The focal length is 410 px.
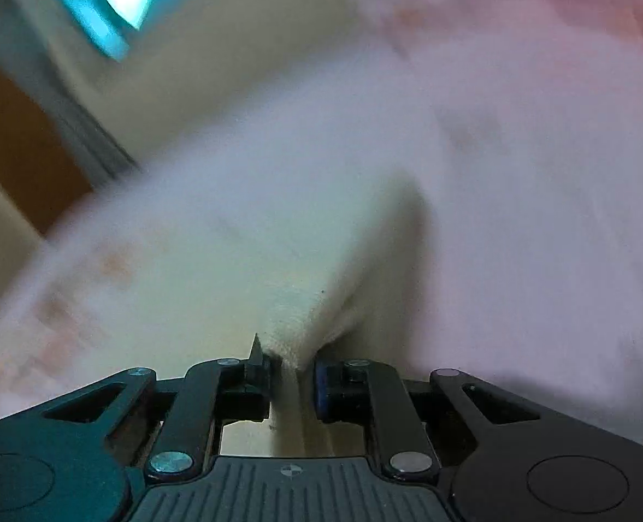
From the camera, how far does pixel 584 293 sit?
5.06 inches

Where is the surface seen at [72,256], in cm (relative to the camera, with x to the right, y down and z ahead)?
(-51.5, -0.6, 72.6)

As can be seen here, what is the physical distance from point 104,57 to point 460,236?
2.037 metres

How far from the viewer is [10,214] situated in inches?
84.70

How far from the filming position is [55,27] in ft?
4.726

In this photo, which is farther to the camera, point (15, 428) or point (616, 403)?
point (616, 403)

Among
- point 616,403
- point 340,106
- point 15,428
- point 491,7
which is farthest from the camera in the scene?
point 340,106

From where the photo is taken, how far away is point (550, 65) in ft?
0.746

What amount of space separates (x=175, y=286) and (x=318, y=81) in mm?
411

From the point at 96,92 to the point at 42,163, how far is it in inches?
25.16

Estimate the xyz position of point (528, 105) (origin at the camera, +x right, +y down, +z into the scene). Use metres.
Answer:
(0.134, -0.098, 0.221)

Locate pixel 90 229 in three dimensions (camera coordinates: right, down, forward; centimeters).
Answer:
(-53.4, -7.1, 82.6)

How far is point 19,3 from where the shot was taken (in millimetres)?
1314

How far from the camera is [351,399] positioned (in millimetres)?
89

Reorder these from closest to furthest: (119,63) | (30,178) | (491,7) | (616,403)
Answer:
(616,403)
(491,7)
(119,63)
(30,178)

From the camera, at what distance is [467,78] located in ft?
0.906

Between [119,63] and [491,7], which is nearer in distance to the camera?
[491,7]

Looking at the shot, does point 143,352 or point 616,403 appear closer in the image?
point 616,403

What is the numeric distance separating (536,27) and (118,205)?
83.8 cm

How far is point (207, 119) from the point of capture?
168.2 cm

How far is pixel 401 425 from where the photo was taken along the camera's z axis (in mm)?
70

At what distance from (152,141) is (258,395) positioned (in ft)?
6.466

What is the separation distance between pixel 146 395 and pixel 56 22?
87.40 inches
